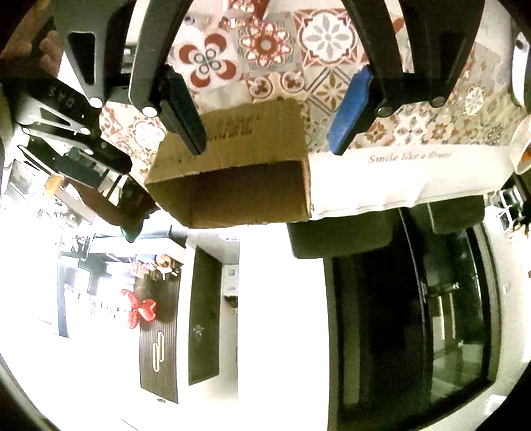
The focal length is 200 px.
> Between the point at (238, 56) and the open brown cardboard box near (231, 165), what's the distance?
approx. 0.171 meters
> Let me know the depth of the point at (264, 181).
approx. 0.387 meters
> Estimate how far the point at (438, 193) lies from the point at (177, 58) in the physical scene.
approx. 0.811 meters
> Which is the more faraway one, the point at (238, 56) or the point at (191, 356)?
the point at (191, 356)
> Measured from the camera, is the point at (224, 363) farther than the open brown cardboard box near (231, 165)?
yes
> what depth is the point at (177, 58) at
approx. 0.228 meters
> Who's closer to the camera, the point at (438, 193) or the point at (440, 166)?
the point at (440, 166)
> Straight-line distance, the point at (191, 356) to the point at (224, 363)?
approx. 1.054 meters
